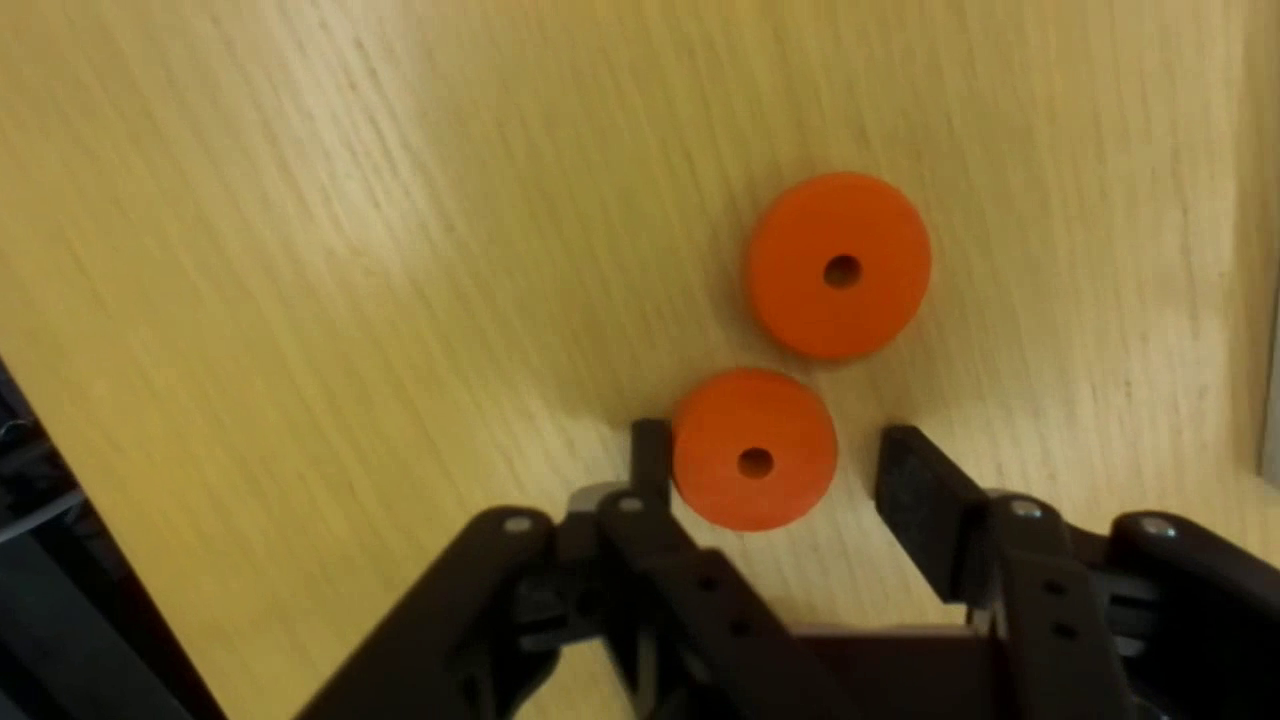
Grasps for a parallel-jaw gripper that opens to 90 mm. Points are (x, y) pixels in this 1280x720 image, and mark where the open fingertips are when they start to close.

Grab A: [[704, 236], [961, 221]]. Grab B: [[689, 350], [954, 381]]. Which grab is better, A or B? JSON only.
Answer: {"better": "A", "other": "slips"}

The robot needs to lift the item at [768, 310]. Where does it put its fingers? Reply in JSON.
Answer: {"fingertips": [[721, 192], [939, 329]]}

